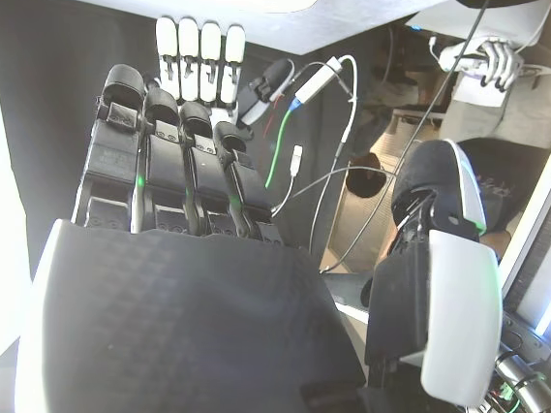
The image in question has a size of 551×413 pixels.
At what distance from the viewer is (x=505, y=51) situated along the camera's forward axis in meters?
0.783

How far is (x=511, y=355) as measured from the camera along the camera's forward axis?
13.03 inches

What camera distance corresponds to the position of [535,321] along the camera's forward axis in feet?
1.257

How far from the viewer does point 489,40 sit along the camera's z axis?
2.592 feet
